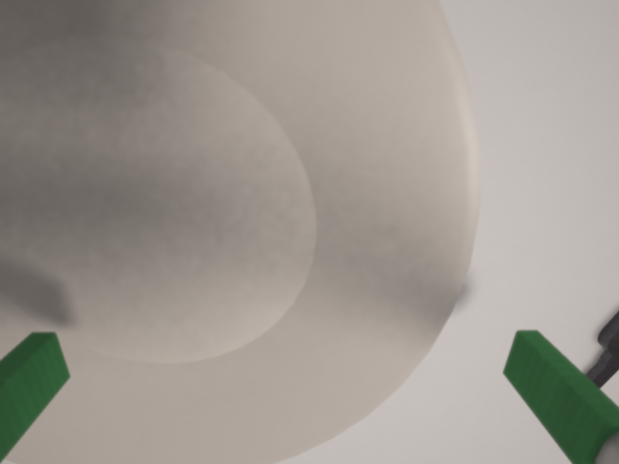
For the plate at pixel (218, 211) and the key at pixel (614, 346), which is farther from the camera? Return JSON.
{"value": "key"}

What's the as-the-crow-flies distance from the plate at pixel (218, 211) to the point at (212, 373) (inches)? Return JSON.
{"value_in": 1.9}

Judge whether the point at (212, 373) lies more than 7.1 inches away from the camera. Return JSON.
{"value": false}

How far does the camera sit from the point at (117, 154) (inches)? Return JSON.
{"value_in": 2.7}

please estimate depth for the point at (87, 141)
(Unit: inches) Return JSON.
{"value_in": 2.7}

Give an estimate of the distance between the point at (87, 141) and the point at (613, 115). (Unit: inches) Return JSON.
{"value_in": 4.7}

